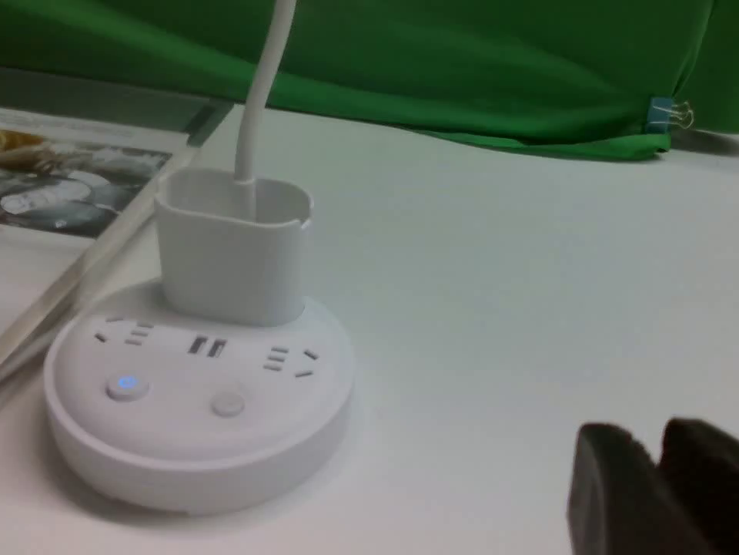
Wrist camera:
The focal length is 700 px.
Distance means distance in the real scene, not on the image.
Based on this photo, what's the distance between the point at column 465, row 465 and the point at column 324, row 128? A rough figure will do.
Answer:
roughly 40 cm
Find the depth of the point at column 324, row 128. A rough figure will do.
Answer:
roughly 63 cm
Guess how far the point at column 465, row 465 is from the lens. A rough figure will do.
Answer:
roughly 31 cm
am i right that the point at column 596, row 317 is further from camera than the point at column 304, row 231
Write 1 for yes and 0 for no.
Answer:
1
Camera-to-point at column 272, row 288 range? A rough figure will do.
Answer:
roughly 32 cm
